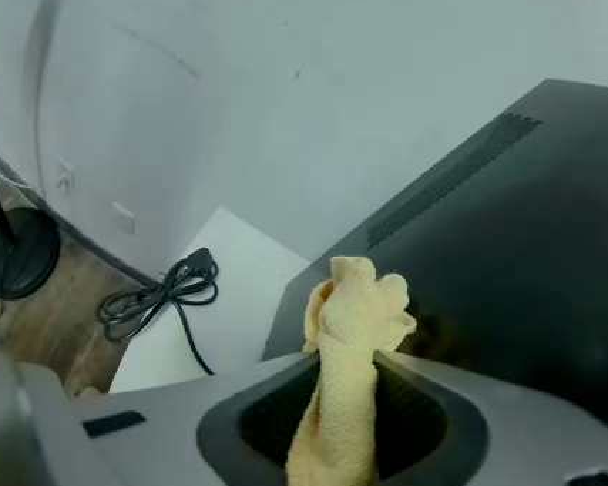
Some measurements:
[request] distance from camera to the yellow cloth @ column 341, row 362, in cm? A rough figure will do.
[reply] I'd estimate 9 cm.
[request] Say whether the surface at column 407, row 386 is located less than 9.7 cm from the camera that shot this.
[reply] yes
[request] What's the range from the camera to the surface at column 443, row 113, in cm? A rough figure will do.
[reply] Around 33 cm.
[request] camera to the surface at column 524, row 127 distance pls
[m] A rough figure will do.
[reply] 0.11 m, roughly.
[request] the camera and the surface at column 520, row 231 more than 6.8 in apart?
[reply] no
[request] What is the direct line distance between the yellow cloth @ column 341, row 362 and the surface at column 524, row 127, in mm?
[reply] Straight line: 220 mm.
